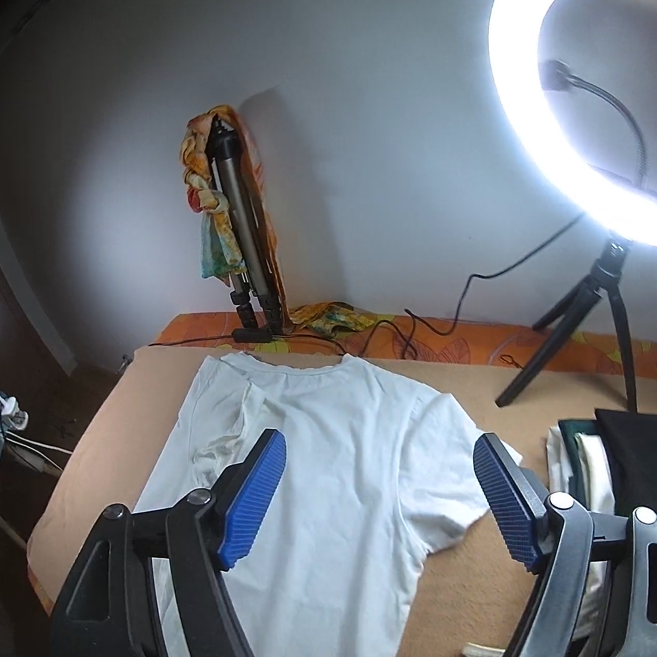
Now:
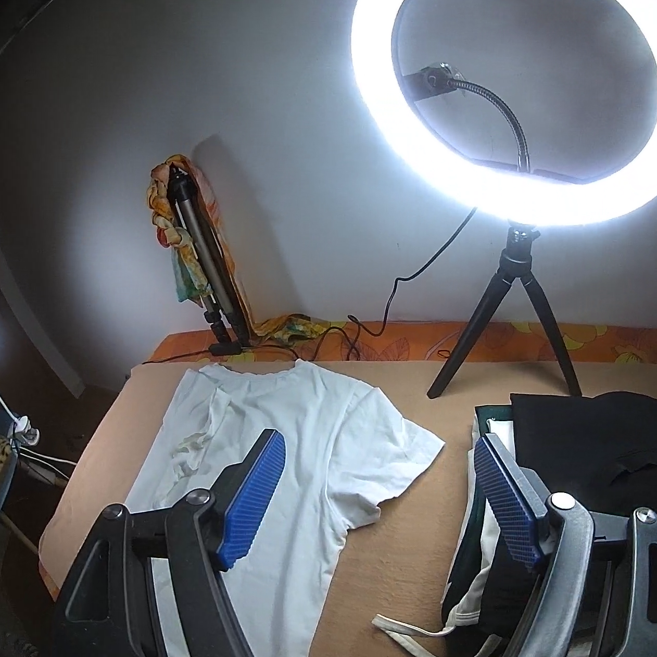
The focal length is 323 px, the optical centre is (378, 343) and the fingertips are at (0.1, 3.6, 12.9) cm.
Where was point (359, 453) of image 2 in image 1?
[432, 466]
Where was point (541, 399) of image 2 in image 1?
[626, 415]
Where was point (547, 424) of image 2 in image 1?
[634, 440]
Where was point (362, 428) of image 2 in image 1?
[434, 438]
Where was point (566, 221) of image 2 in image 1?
out of view
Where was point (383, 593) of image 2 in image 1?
[466, 619]
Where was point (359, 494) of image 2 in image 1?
[445, 516]
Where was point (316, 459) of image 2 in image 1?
[381, 473]
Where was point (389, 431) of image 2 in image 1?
[465, 443]
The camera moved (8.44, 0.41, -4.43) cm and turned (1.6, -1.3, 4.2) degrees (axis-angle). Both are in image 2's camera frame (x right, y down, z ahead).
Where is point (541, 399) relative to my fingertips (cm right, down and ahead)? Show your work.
Match in image 1: (626, 415)
Lens distortion: too large to triangulate
Depth ~ 25.6 cm
Right of the camera ~ 14.4 cm
Down from the camera ~ 5.0 cm
Offset = (right, down, depth) - fingertips = (14.4, 5.0, 25.6) - (0.1, 3.6, 12.9) = (14.3, 1.4, 12.7) cm
Between the fingers? no
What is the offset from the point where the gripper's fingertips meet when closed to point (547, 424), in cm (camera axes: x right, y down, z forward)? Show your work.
Match in image 1: (634, 440)
Lens distortion: too large to triangulate
Depth ~ 23.3 cm
Right of the camera ~ 14.0 cm
Down from the camera ~ 6.6 cm
Offset = (right, down, depth) - fingertips = (14.0, 6.6, 23.3) - (0.1, 3.6, 12.9) = (13.9, 3.0, 10.4) cm
Between the fingers? no
